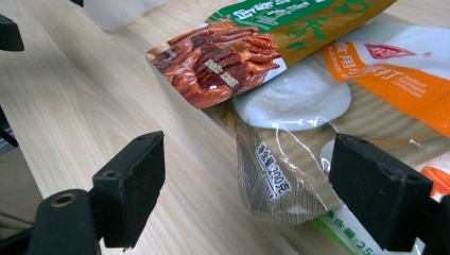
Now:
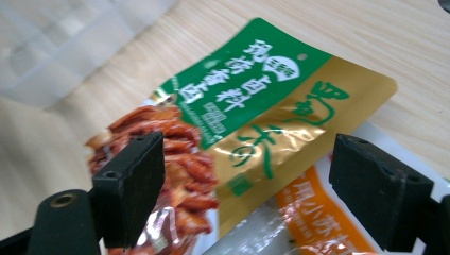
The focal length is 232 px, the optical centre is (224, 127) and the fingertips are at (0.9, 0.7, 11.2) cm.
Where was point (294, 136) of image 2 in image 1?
[338, 19]
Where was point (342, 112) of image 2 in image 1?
[375, 4]
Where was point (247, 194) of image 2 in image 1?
[305, 48]
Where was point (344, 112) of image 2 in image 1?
[376, 3]
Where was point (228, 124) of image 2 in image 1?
[280, 21]
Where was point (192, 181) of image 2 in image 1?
[256, 48]
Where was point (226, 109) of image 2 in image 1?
[277, 16]
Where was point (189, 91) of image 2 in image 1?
[241, 13]
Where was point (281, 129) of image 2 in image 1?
[327, 18]
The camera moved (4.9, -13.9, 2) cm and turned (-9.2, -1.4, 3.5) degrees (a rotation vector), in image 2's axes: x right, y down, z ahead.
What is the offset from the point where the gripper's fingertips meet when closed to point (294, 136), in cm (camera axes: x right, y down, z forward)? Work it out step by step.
Match in image 1: (338, 19)
Lens distortion: small
Corrected for the turn = (338, 19) rotated by (9.2, 1.4, -3.5) degrees = (348, -40)
Parallax in y = -40 − 136 = -176 px
Pixels from centre = -40 − 127 = -167 px
Depth = (focal length × move down − pixels from centre × move ahead) / parallax = (232 × (-13.9) − (-167) × 2) / (-176) = (-3224.8 − (-334)) / (-176) = -2890.8 / (-176) = 16.4 cm
Right of the camera = (x − centre x) × depth / focal length = (294 − 224) × 16.4 / 232 = 4.9 cm
Down from the camera = (y − centre y) × depth / focal length = (136 − 127) × 16.4 / 232 = 0.6 cm
From the fingertips = (right, down, depth) − fingertips = (4.9, 0.6, 16.4) − (0.9, 0.7, 11.2) = (4.0, -0.1, 5.2) cm
Between the fingers? no
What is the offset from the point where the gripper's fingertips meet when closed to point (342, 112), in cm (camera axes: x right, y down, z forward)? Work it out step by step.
Match in image 1: (375, 4)
Lens distortion: small
Corrected for the turn = (375, 4) rotated by (9.2, 1.4, -3.5) degrees = (391, -62)
Parallax in y = -62 − 112 = -174 px
Pixels from centre = -62 − 127 = -189 px
Depth = (focal length × move down − pixels from centre × move ahead) / parallax = (232 × (-13.9) − (-189) × 2) / (-174) = (-3224.8 − (-378)) / (-174) = -2846.8 / (-174) = 16.4 cm
Right of the camera = (x − centre x) × depth / focal length = (342 − 224) × 16.4 / 232 = 8.3 cm
Down from the camera = (y − centre y) × depth / focal length = (112 − 127) × 16.4 / 232 = -1.1 cm
From the fingertips = (right, down, depth) − fingertips = (8.3, -1.1, 16.4) − (0.9, 0.7, 11.2) = (7.4, -1.8, 5.2) cm
Between the fingers? no
